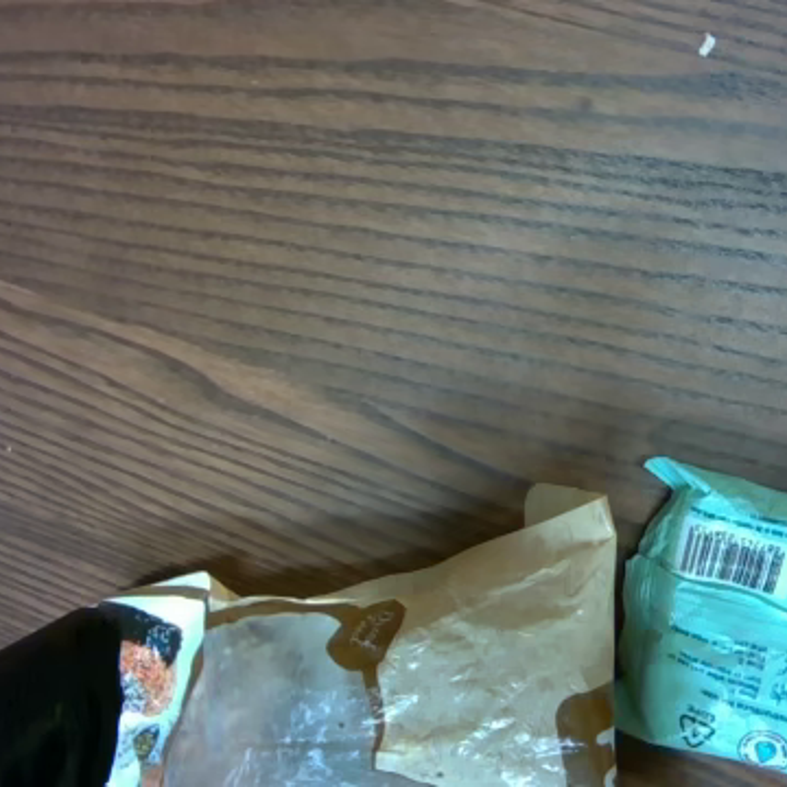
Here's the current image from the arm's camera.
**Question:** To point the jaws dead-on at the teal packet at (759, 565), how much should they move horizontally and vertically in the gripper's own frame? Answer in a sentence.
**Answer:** The sideways and vertical offset from the gripper's axis to the teal packet at (759, 565) is 67 millimetres right and 44 millimetres down.

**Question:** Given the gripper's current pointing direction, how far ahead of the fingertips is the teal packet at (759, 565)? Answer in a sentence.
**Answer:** Ignoring sideways offset, the teal packet at (759, 565) is ahead of the fingertips along the gripper's pointing direction by 74 millimetres.

